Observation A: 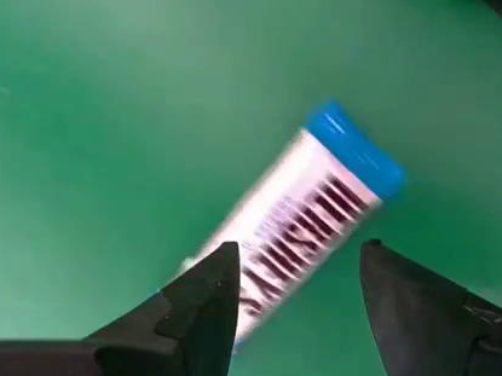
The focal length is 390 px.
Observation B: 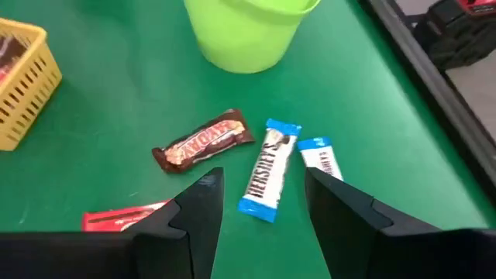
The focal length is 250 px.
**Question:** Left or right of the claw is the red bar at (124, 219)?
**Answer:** left

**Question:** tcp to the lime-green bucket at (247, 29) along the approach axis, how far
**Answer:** ~13.6 centimetres

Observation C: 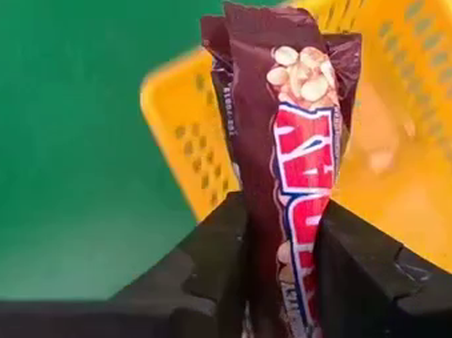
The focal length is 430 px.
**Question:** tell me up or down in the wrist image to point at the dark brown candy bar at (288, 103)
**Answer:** up

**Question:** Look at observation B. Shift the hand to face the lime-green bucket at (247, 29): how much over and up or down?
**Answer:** 1.1 centimetres left / 6.9 centimetres up

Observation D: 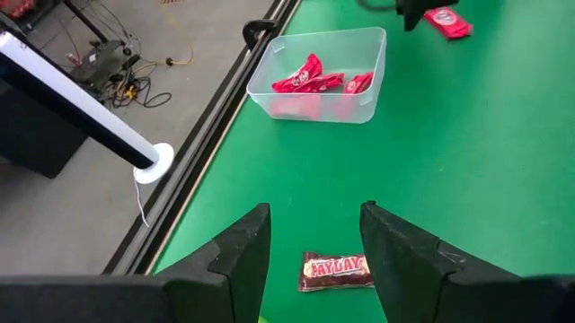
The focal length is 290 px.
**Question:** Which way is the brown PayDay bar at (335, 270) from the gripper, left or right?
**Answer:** right

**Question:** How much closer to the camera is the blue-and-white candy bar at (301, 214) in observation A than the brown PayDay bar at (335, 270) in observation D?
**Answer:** 17.5 centimetres

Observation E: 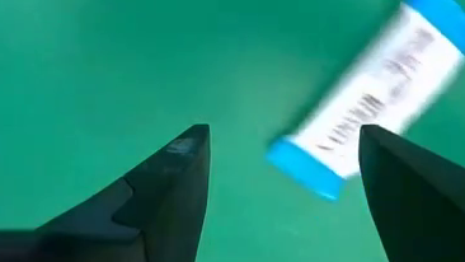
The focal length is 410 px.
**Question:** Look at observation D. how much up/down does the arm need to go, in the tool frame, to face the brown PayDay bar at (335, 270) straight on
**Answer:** 14.5 centimetres down

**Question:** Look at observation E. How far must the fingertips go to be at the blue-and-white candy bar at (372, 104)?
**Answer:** ~7.5 centimetres

